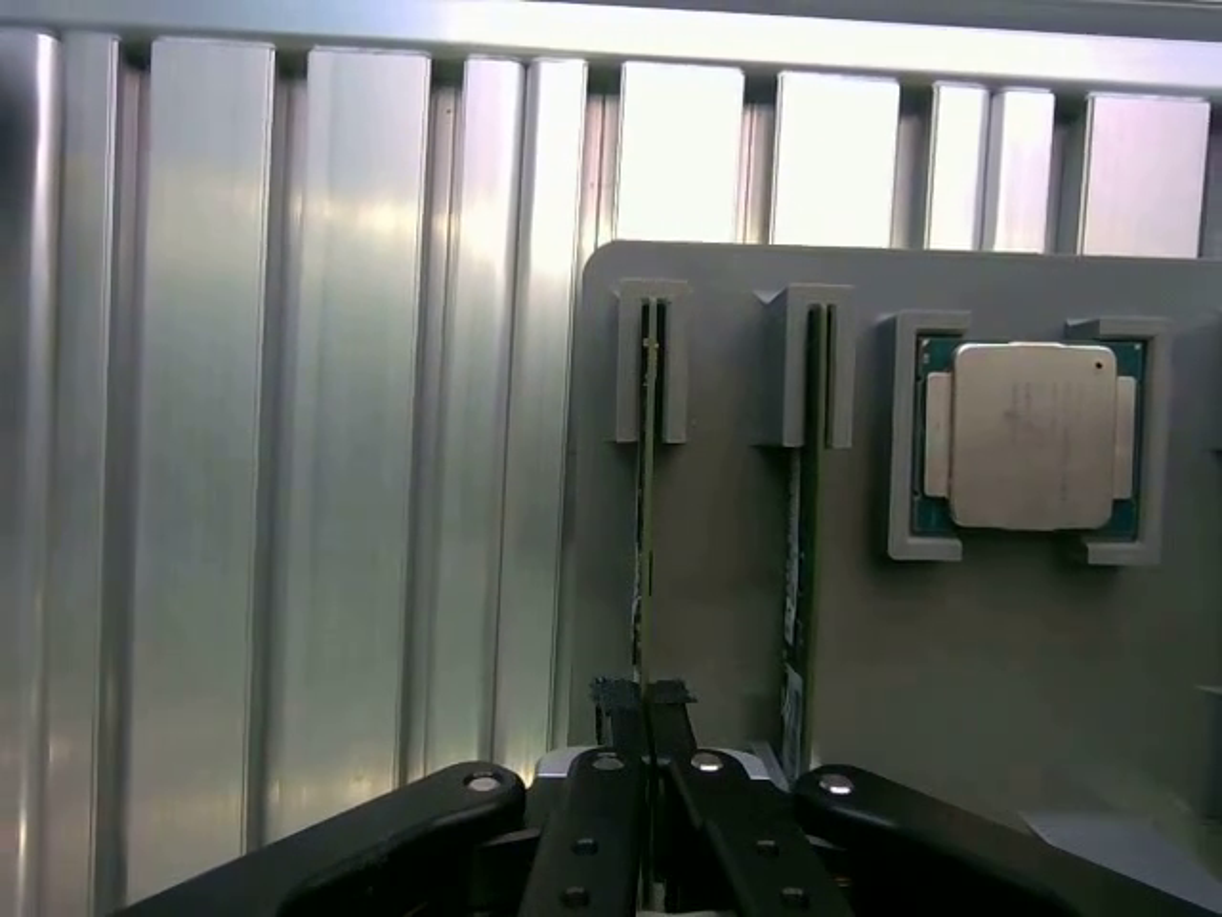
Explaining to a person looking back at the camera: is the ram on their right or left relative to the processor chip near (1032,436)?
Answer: right
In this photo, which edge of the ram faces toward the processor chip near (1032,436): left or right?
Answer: right
